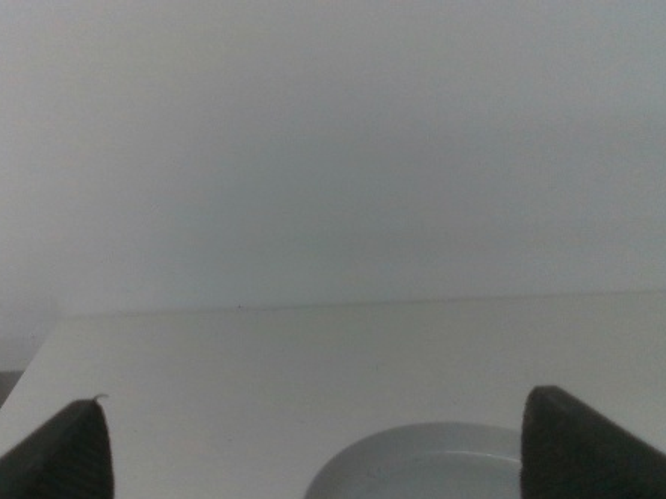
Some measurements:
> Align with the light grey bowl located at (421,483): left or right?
Right
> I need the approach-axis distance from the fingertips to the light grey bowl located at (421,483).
About 0.237 m
